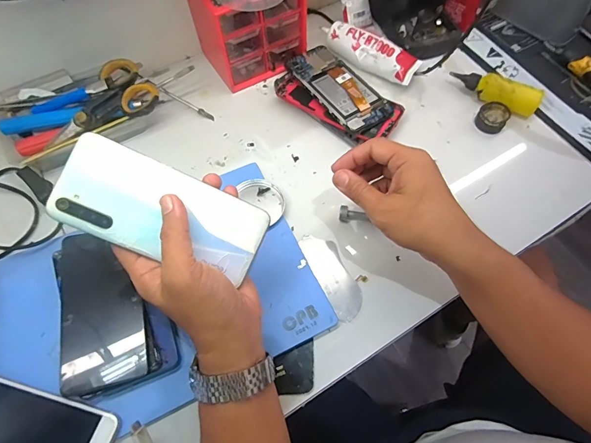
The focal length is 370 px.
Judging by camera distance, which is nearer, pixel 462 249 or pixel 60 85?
pixel 462 249

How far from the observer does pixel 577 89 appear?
1.694 feet

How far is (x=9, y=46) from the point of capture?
436mm

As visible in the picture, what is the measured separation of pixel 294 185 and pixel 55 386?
0.998 ft

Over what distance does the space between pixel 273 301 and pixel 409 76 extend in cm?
36.3

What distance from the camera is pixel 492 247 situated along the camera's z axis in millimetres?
311

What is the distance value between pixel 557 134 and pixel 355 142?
0.274m

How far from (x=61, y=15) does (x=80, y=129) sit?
12.9 cm

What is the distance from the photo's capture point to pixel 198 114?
50.4 cm

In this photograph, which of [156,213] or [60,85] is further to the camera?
[60,85]

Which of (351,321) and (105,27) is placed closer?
(351,321)

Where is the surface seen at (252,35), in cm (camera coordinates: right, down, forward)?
(-5.4, -23.7, 47.3)

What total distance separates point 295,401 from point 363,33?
1.575 feet

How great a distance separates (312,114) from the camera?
490mm

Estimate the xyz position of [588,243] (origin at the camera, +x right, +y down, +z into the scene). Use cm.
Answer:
(101.8, 7.6, 121.9)

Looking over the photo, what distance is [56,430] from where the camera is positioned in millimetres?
322

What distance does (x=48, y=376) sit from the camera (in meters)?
0.344

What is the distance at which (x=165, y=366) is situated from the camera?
1.155 ft

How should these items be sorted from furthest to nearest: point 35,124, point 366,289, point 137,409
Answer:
point 35,124
point 366,289
point 137,409

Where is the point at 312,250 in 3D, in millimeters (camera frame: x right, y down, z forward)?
(20, 32, 414)

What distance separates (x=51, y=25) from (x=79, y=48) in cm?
3.6

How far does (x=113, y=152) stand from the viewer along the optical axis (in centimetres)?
29.8

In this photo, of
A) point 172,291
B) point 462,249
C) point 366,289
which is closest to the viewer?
point 172,291
